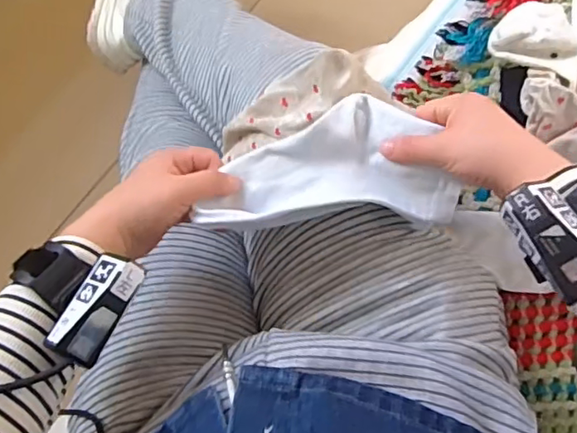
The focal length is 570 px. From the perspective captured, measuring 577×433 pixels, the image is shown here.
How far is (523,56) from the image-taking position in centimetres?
51.0

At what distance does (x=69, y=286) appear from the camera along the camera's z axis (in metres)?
0.377

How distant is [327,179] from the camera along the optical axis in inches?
17.75

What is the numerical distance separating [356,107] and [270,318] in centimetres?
19.3

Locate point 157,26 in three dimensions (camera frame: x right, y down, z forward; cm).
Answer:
(-16.0, -23.3, 69.7)

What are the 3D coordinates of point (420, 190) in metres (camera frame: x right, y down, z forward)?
(0.104, -0.021, 0.451)

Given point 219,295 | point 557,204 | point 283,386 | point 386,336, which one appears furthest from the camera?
point 219,295

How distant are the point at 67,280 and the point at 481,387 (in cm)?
29.0

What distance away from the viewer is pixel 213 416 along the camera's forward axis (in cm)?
35.1

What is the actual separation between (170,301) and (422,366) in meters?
0.220

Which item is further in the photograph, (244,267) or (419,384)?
(244,267)

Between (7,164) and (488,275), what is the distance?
907 millimetres

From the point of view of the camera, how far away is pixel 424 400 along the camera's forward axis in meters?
0.383

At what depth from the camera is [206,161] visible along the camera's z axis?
454mm

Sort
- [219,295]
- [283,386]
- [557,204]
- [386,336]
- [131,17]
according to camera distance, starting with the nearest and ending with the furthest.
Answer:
[557,204] < [283,386] < [386,336] < [219,295] < [131,17]

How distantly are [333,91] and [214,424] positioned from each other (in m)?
0.277

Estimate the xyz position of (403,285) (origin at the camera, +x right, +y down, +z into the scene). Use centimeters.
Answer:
(9.3, 5.6, 46.5)

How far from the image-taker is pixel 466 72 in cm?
54.4

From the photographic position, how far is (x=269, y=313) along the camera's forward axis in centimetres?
50.0

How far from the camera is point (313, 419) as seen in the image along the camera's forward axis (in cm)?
33.3

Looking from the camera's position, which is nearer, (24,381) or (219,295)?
(24,381)

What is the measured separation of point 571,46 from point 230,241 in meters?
0.348
